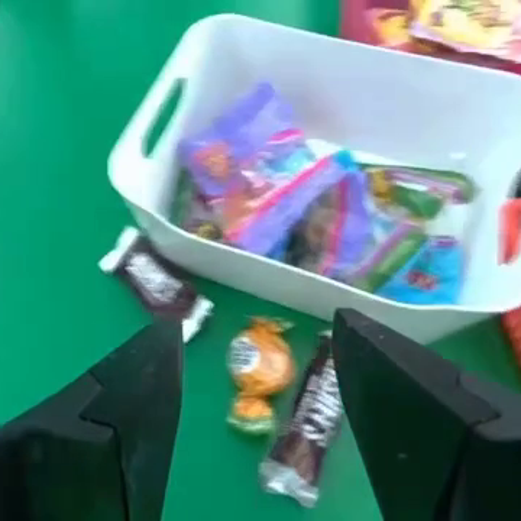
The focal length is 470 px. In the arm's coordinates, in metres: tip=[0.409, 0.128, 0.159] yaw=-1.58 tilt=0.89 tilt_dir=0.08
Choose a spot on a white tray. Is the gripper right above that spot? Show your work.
White tray: at (329, 159)
Where the gripper would land: (257, 446)
Error right in the picture ≈ 0.045 m
Error up in the picture ≈ 0.130 m
Picture right, in the arm's axes = (cos(yaw), sin(yaw)) = (cos(-1.58), sin(-1.58)) = (-0.009, -1.000)
Picture up, in the arm's axes = (-sin(yaw), cos(yaw)) = (1.000, -0.009)
Move = error right × picture right + error up × picture up = 0.045 × (-0.009, -1.000) + 0.130 × (1.000, -0.009) = (0.130, -0.046) m
New position = tip + move = (0.409, 0.128) + (0.130, -0.046) = (0.539, 0.082) m
Length of the move = √(0.130² + (-0.046)²) = 0.138 m
Lined up (within 0.02 m)? 0.138 ≥ 0.02, so no
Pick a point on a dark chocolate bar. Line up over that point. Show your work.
Dark chocolate bar: at (310, 420)
Where the gripper would land: (257, 446)
Error right in the picture ≈ 0.027 m
Error up in the picture ≈ 0.009 m
Picture right, in the arm's axes = (cos(yaw), sin(yaw)) = (cos(-1.58), sin(-1.58)) = (-0.009, -1.000)
Picture up, in the arm's axes = (-sin(yaw), cos(yaw)) = (1.000, -0.009)
Move = error right × picture right + error up × picture up = 0.027 × (-0.009, -1.000) + 0.009 × (1.000, -0.009) = (0.009, -0.027) m
New position = tip + move = (0.409, 0.128) + (0.009, -0.027) = (0.418, 0.101) m
Length of the move = √(0.009² + (-0.027)²) = 0.028 m
Lined up already (within 0.02 m)? 0.028 ≥ 0.02, so no
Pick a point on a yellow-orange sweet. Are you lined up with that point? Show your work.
Yellow-orange sweet: at (258, 372)
Where the gripper would land: (257, 446)
Error right in the picture ≈ 0.003 m
Error up in the picture ≈ 0.030 m
Picture right, in the arm's axes = (cos(yaw), sin(yaw)) = (cos(-1.58), sin(-1.58)) = (-0.009, -1.000)
Picture up, in the arm's axes = (-sin(yaw), cos(yaw)) = (1.000, -0.009)
Move = error right × picture right + error up × picture up = 0.003 × (-0.009, -1.000) + 0.030 × (1.000, -0.009) = (0.030, -0.003) m
New position = tip + move = (0.409, 0.128) + (0.030, -0.003) = (0.439, 0.125) m
Length of the move = √(0.030² + (-0.003)²) = 0.030 m
Lined up (within 0.02 m)? 0.030 ≥ 0.02, so no
